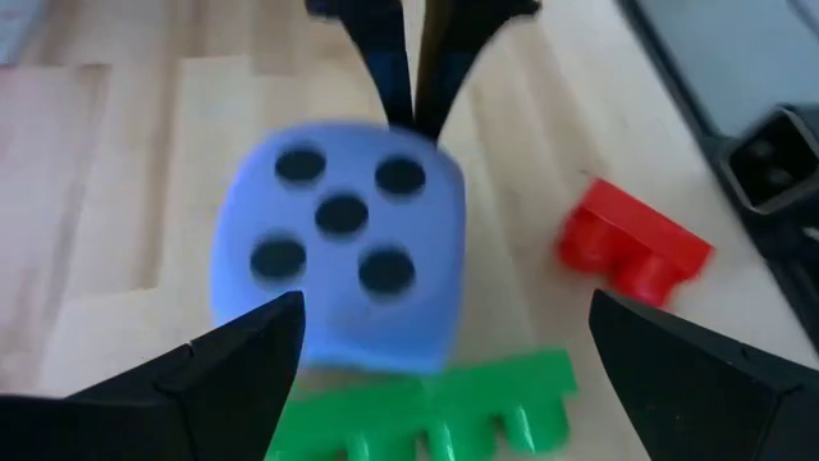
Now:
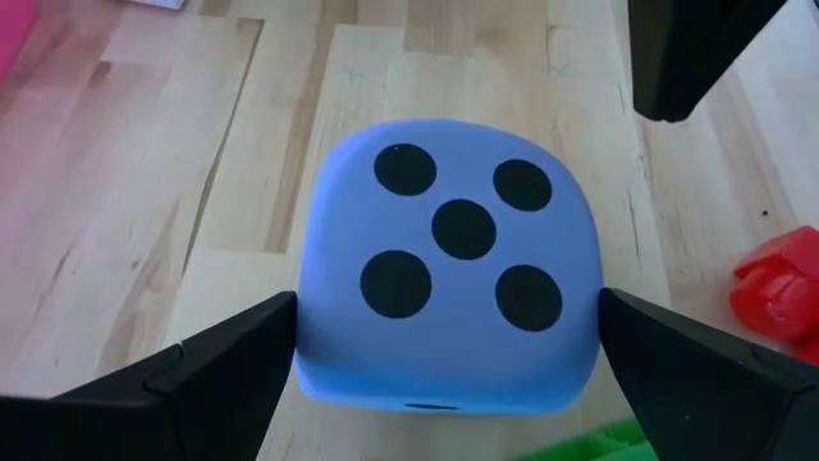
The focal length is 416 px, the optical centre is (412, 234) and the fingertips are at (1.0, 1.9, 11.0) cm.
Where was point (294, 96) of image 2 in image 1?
[147, 135]
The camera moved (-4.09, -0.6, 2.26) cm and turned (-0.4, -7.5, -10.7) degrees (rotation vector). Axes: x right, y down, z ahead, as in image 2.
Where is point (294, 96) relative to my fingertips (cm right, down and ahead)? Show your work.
Match in image 1: (147, 135)
Lens distortion: small
Without the rotation = (147, 135) rotated by (0.4, 7.5, 10.7) degrees = (238, 99)
Shift in x = 238 − 294 = -56 px
Pixels from centre = 238 − 412 = -174 px
Depth = (focal length × move right − pixels from centre × move ahead) / shift = (416 × (-4.09) − (-174) × 2.26) / (-56) = (-1701.44 − (-393.24)) / (-56) = -1308.2 / (-56) = 23.4 cm
Right of the camera = (x − centre x) × depth / focal length = (294 − 412) × 23.4 / 416 = -6.6 cm
Down from the camera = (y − centre y) × depth / focal length = (96 − 234) × 23.4 / 416 = -7.8 cm
From the fingertips = (right, down, depth) − fingertips = (-6.6, -7.8, 23.4) − (1.0, 1.9, 11.0) = (-7.6, -9.7, 12.4) cm
Between the fingers? no
